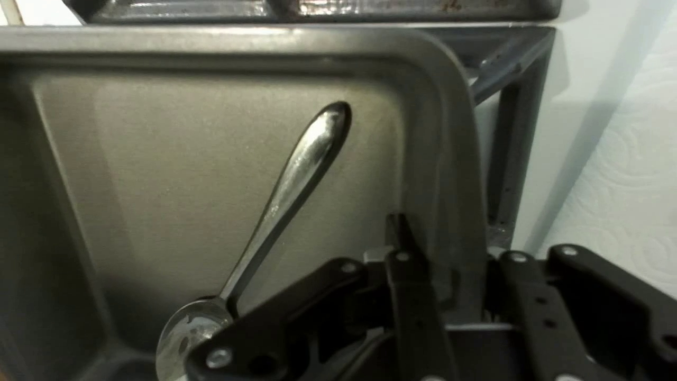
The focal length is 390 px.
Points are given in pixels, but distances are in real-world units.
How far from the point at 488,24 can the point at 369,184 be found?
95 mm

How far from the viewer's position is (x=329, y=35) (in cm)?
10.3

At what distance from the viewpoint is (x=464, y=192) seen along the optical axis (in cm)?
11.4

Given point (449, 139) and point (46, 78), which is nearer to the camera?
point (449, 139)

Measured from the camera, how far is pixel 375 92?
0.150m

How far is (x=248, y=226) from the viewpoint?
7.46 inches

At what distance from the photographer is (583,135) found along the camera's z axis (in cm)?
19.8

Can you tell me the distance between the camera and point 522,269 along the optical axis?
0.116m

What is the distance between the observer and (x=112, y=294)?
0.756 ft

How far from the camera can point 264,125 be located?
0.164 meters

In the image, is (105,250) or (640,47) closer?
(640,47)

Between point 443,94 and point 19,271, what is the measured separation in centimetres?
21.7

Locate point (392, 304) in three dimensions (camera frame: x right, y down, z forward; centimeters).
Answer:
(1.3, 2.8, 9.7)

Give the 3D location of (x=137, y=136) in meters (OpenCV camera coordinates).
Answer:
(-0.094, -0.026, 0.179)

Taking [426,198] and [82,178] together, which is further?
[82,178]

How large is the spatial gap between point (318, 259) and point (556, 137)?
0.139 m

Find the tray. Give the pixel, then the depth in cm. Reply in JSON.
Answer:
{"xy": [175, 169], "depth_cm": 18.2}

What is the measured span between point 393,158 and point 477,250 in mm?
56
